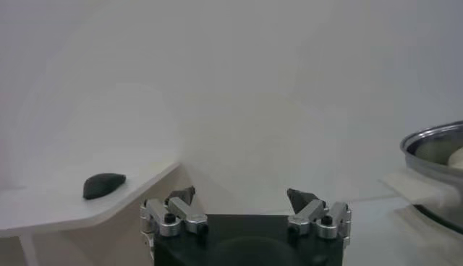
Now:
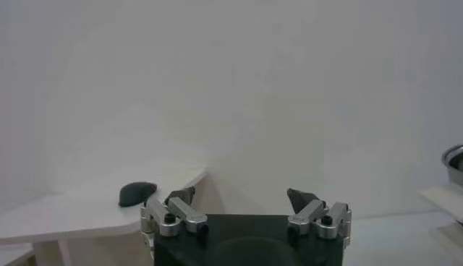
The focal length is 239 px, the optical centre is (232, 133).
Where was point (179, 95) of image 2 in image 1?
[149, 82]
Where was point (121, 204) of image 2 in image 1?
[86, 197]
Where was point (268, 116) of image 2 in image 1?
[241, 104]
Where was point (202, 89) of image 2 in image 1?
[174, 77]
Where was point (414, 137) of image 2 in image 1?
[380, 126]
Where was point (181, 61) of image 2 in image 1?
[151, 46]
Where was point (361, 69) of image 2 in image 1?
[332, 59]
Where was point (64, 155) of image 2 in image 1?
[23, 145]
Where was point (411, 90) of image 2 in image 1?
[378, 81]
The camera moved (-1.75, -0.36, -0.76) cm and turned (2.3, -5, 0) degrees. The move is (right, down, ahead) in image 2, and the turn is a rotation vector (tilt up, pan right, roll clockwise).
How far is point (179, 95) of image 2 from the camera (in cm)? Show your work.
In image 1: (149, 82)
Lens distortion: small
Corrected for the turn = (149, 82) rotated by (-2.3, 5, 0) degrees = (172, 93)
Shift in x = 172 − 179 = -7 px, too small to triangulate
Depth by eye ≈ 70.1 cm
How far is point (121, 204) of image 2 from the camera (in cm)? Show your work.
In image 1: (86, 197)
Lens distortion: small
Corrected for the turn = (86, 197) rotated by (-2.3, 5, 0) degrees = (112, 204)
Shift in x = 112 − 121 = -9 px, too small to triangulate
Depth by eye ≈ 51.5 cm
